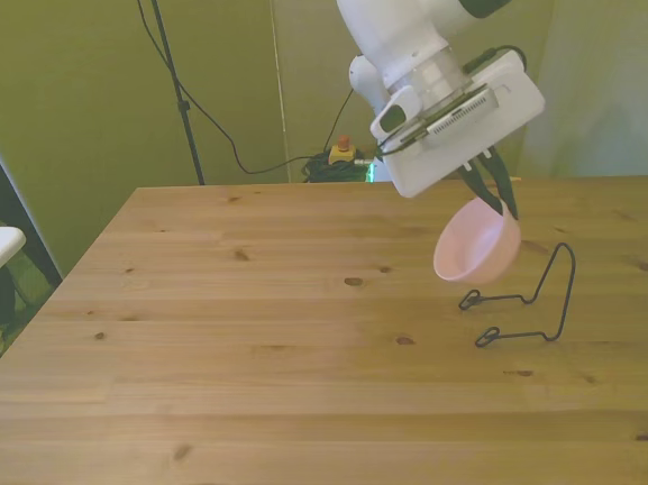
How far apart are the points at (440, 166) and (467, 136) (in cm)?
4.7
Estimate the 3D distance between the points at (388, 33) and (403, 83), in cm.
5.6
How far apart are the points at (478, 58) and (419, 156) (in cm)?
13.1
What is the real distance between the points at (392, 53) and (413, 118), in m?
0.076
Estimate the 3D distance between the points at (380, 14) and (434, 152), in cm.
16.6
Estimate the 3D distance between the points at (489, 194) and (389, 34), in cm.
22.4
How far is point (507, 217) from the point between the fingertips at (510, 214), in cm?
1.3
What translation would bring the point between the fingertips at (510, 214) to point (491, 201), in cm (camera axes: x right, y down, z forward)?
-2.9, -1.7, -1.3
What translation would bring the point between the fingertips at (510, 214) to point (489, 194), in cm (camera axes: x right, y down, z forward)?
-3.2, -2.5, -1.4
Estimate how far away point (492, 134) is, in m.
0.521
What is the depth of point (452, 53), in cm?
50.2
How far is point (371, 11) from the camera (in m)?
0.482
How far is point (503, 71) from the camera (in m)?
0.505
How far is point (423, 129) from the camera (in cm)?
52.5
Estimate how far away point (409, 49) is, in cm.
48.7
